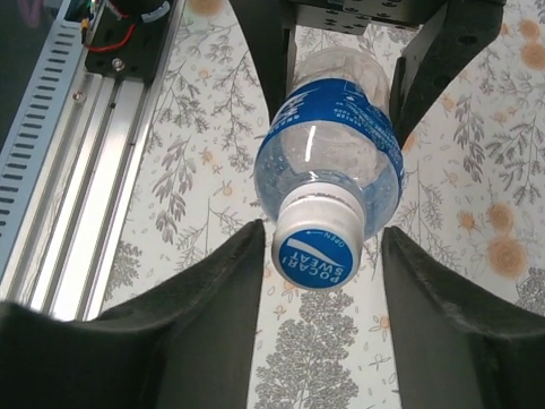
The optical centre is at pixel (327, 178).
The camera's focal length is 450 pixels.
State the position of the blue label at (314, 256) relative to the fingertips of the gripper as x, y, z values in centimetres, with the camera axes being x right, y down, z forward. (-0.2, 0.6, -0.7)
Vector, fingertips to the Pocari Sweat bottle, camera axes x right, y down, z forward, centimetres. (0.2, -2.5, 1.8)
